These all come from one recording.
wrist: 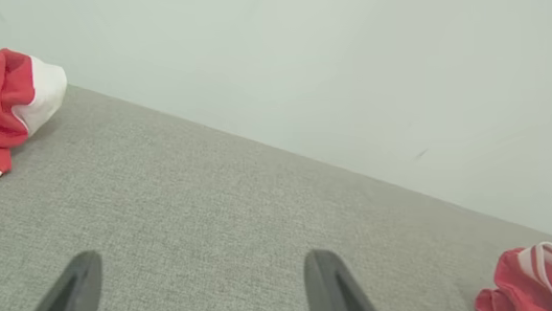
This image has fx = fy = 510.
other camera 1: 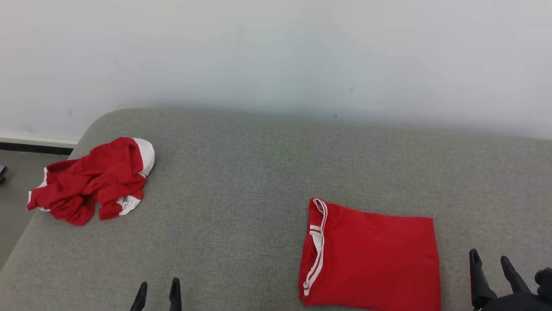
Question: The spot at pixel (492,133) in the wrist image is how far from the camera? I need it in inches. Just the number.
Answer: 27.8

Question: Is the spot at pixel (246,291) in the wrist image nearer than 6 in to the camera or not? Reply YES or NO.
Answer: NO

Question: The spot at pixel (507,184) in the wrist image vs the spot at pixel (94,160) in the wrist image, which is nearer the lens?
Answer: spot at pixel (94,160) in the wrist image

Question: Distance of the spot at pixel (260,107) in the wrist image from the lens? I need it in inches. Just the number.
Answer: 26.9

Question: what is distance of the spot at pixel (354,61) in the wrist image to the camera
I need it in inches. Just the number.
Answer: 26.3

